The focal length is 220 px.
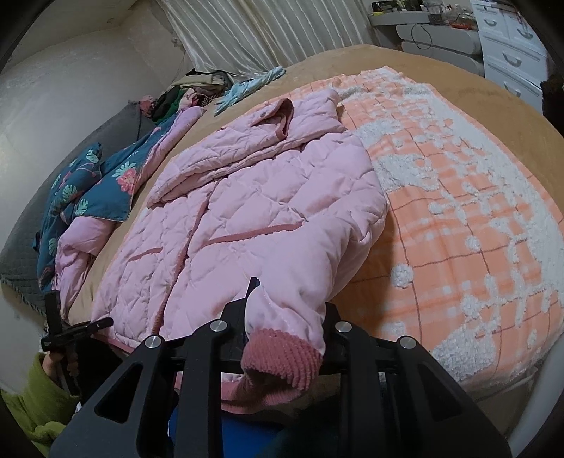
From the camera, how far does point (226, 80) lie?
219.1 cm

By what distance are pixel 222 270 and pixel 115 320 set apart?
281mm

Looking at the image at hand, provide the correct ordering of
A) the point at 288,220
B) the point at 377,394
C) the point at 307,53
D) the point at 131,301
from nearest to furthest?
the point at 377,394 → the point at 288,220 → the point at 131,301 → the point at 307,53

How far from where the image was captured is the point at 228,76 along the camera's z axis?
218.8cm

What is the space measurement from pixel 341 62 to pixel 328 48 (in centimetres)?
180.6

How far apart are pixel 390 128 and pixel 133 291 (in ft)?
1.664

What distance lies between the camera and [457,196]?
0.178 metres

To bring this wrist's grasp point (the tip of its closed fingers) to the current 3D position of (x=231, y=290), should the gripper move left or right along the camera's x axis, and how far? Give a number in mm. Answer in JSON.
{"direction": "left", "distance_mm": 48}

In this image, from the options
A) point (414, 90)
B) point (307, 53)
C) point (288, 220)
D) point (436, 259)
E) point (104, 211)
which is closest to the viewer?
point (436, 259)

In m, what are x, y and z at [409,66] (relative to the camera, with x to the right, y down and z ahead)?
(0.428, -0.545, 0.460)

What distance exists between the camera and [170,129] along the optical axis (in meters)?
1.195

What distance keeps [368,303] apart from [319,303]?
117mm

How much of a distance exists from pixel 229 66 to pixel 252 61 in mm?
302

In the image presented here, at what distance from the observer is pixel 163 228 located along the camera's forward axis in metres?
0.384

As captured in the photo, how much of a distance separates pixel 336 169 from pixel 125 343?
0.423m

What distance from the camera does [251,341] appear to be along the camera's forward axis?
6.7 centimetres

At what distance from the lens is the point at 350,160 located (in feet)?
0.796

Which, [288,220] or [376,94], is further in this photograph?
[376,94]

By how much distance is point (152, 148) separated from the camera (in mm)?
970

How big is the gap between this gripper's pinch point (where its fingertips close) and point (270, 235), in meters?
0.104

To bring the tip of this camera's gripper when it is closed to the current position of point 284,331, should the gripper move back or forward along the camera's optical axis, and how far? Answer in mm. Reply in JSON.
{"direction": "back", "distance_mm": 63}

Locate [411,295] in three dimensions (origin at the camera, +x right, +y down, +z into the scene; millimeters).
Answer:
(111, 55, 154)

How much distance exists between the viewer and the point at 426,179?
0.210 meters

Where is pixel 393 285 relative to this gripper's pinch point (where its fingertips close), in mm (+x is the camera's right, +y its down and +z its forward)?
(99, 12, 40)

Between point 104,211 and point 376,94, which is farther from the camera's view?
point 104,211

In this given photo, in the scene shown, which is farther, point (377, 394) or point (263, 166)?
point (263, 166)

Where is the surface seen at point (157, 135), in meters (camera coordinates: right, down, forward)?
(-0.785, -0.611, 1.127)
